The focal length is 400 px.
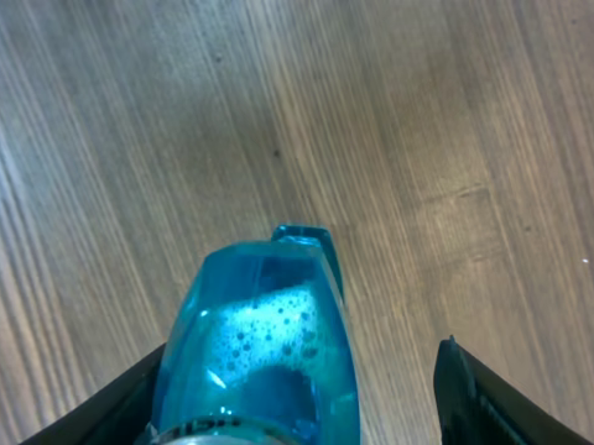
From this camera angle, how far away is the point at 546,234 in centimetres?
22.0

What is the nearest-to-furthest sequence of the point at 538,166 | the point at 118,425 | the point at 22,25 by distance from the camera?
the point at 118,425 → the point at 22,25 → the point at 538,166

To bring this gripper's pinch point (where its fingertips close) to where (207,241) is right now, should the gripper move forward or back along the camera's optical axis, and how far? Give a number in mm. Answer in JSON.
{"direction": "forward", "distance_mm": 101}

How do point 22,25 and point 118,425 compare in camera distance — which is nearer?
point 118,425

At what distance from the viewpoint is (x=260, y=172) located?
0.20m

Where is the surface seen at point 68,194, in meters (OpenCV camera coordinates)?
(-0.105, -0.013, 0.187)

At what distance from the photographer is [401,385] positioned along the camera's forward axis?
0.21 metres

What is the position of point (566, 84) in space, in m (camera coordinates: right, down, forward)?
(0.152, -0.078, 0.219)

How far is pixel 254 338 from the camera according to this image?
0.08m

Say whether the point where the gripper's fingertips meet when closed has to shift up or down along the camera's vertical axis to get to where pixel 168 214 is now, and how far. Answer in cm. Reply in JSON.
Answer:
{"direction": "up", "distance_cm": 3.8}

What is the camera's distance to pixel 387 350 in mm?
210

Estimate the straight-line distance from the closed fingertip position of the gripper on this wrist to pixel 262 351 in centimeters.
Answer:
2.3

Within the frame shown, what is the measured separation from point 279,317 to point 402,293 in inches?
5.75

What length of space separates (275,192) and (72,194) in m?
0.09

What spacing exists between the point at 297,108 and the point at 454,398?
0.15 m

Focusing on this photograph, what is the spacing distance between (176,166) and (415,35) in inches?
5.49

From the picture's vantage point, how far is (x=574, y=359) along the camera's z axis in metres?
0.23

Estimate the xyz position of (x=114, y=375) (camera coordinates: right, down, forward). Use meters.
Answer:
(-0.087, 0.073, 0.193)

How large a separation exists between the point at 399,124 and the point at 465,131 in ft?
0.12

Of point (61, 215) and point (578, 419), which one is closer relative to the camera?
point (61, 215)

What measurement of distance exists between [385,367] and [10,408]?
0.593 ft

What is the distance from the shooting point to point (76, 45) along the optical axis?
0.19 meters

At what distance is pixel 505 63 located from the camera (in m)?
0.21

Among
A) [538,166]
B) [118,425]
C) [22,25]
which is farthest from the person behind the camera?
[538,166]

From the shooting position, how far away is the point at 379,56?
20.5cm

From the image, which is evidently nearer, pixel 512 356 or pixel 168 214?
pixel 168 214

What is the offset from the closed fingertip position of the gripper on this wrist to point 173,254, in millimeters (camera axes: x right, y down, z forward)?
(-61, -19, 99)
